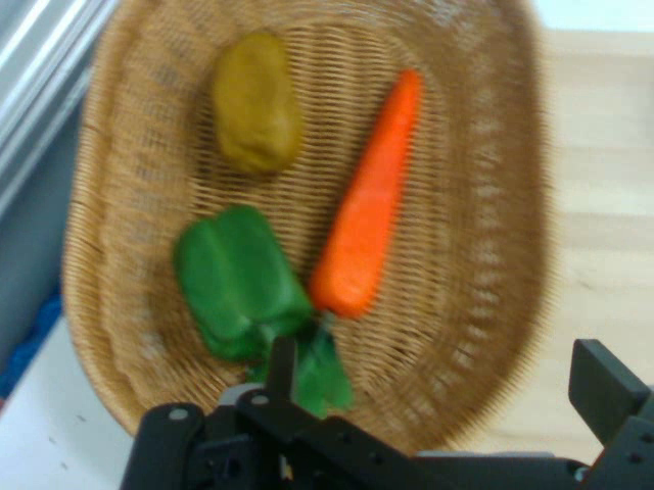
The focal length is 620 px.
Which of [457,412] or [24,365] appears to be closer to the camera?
[457,412]

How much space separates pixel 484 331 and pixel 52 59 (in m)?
0.445

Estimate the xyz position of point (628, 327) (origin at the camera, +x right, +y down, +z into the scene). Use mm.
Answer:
(190, 52, 394)

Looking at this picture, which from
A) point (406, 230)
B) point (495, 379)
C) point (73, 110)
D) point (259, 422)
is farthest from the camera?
point (73, 110)

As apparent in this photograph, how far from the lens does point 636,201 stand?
415mm

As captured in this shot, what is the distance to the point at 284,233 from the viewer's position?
1.335ft

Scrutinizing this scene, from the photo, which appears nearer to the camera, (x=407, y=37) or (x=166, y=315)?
(x=166, y=315)

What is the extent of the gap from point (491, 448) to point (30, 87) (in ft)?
1.569

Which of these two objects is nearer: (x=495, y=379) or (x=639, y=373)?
(x=495, y=379)

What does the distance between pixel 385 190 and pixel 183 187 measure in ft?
0.449

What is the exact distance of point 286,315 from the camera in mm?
342

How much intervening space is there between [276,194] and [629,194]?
9.28 inches

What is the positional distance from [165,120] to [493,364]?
0.261 meters

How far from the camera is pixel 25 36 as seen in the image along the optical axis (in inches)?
21.36

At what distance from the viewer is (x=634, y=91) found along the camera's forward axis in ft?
1.425

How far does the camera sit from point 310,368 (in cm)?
34.5

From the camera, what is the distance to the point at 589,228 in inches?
16.16

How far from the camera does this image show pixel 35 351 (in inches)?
25.07

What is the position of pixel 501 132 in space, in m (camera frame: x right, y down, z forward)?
(0.106, -0.069, 0.379)

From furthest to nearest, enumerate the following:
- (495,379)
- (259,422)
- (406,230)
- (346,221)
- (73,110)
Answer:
(73,110), (406,230), (346,221), (495,379), (259,422)

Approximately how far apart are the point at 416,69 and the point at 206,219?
0.186 metres

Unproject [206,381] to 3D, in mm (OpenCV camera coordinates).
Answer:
(-74, 84, 379)

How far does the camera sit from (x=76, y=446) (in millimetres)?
397
